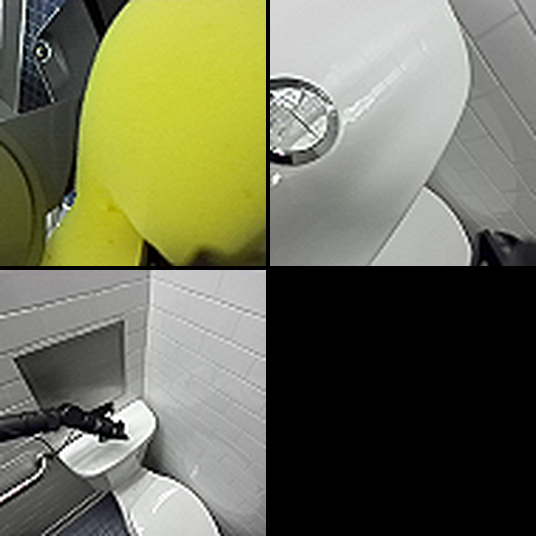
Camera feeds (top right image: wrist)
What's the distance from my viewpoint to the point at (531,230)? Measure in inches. Estimated at 22.8 in.
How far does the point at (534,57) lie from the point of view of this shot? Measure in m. 0.302 m, roughly.
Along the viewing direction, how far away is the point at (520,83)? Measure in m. The camera is 0.337 m from the point at (520,83).
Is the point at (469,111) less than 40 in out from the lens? yes
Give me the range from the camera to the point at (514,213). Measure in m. Roughly 0.571 m.
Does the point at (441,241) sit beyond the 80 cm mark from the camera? no
